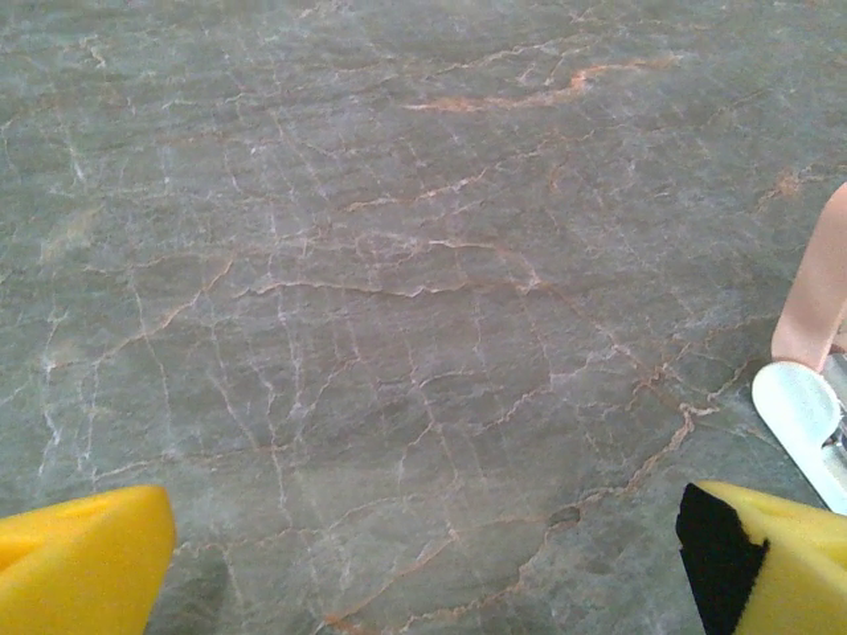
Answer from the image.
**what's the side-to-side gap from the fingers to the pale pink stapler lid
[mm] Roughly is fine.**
right: 114

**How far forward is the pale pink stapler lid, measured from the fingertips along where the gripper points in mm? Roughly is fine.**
69

